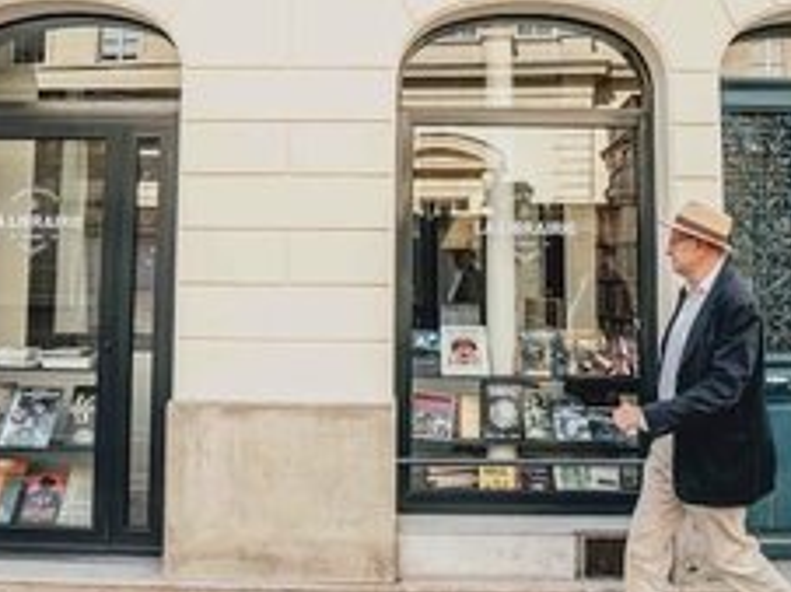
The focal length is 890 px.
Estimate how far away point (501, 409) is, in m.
5.625
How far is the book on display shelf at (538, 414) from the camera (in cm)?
562.9
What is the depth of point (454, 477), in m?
5.473
